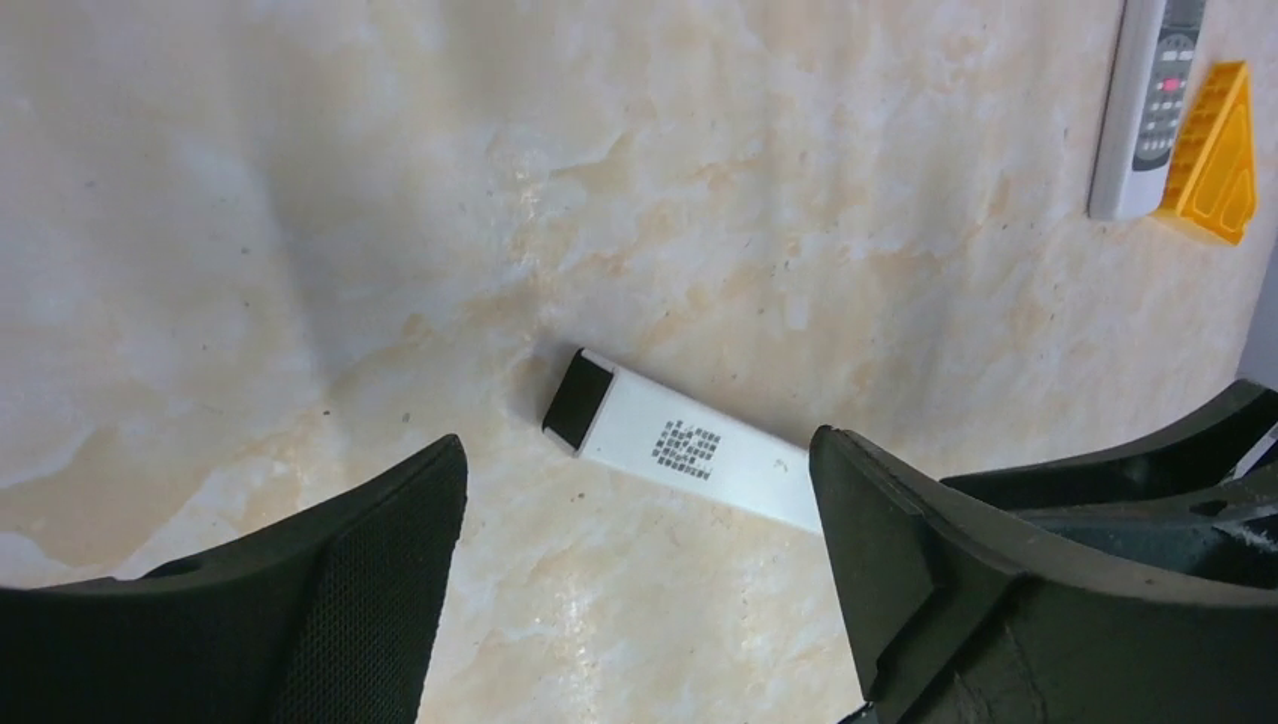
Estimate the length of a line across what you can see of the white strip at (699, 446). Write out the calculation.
Actual size ≈ 2.8 cm
Edges: (680, 489), (716, 411)
Size in the image = √((716 - 680)² + (489 - 411)²) = 86 px
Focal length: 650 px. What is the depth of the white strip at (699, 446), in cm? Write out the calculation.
Depth = focal length × actual size / size in the image = 650 × 2.8 / 86 = 21.2 cm
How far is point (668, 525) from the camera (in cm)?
24.4
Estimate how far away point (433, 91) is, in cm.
16.0
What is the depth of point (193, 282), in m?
0.14
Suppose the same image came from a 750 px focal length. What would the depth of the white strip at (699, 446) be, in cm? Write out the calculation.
Depth = focal length × actual size / size in the image = 750 × 2.8 / 86 = 24.4 cm
